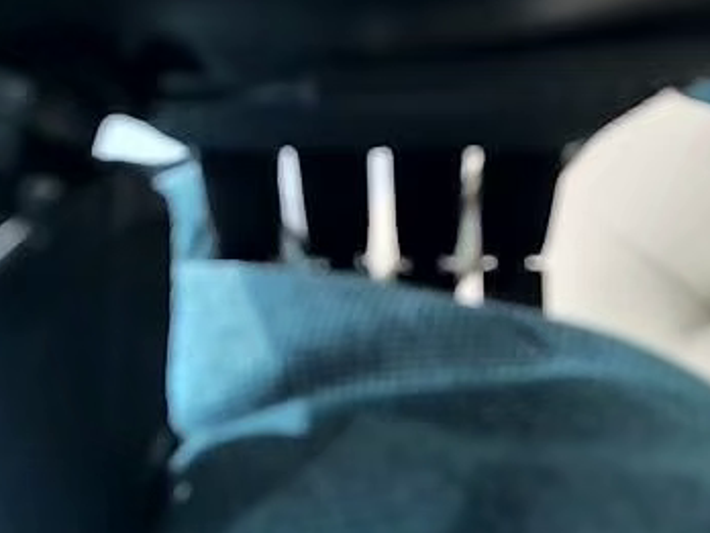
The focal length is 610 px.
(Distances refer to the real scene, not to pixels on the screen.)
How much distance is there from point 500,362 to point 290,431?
0.107ft

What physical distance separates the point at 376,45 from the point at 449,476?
0.170 ft

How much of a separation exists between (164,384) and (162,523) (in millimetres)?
18

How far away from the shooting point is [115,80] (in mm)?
67

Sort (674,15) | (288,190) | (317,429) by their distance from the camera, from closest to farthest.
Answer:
(674,15) → (317,429) → (288,190)

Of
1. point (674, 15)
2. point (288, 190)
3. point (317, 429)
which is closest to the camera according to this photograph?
point (674, 15)

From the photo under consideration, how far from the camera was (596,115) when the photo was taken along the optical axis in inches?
2.99

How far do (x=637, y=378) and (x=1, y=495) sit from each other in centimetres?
8.5

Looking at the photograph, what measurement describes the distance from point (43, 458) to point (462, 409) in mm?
51

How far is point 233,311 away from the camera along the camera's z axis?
0.322 feet

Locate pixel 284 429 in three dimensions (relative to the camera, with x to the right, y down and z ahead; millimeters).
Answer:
(-9, 22, 85)

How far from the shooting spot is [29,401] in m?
0.068

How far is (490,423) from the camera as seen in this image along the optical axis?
0.272 ft

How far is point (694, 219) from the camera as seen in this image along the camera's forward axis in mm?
469

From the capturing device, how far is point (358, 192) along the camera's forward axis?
0.110 metres

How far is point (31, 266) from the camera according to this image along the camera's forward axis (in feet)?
0.210

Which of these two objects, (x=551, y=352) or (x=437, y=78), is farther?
(x=551, y=352)

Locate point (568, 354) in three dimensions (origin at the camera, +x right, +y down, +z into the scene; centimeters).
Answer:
(3.4, 1.4, 9.4)

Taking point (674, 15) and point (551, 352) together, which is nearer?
point (674, 15)

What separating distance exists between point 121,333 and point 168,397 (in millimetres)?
15

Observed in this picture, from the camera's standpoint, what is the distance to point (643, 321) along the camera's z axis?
19.10 inches

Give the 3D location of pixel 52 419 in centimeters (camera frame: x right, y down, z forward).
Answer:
(-3.2, 1.7, 7.0)
